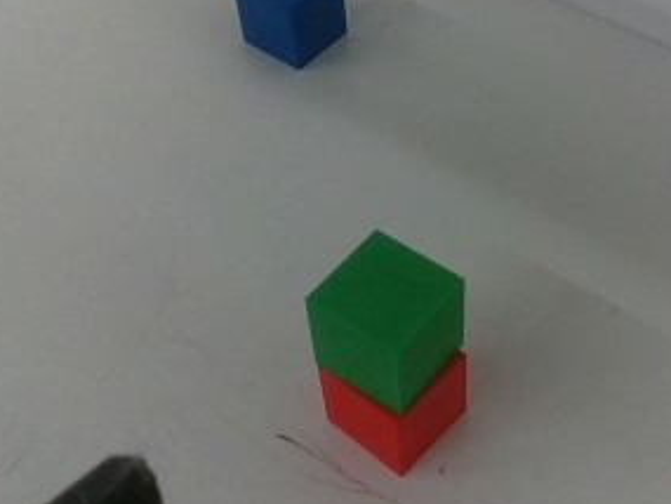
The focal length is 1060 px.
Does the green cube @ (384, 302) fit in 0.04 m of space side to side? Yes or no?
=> No
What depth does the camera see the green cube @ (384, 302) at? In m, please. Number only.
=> 0.449
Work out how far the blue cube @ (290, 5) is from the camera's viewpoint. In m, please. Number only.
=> 0.659
